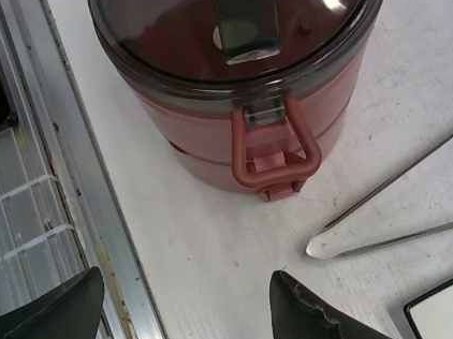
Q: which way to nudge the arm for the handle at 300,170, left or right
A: right
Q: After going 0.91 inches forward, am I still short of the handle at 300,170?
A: yep
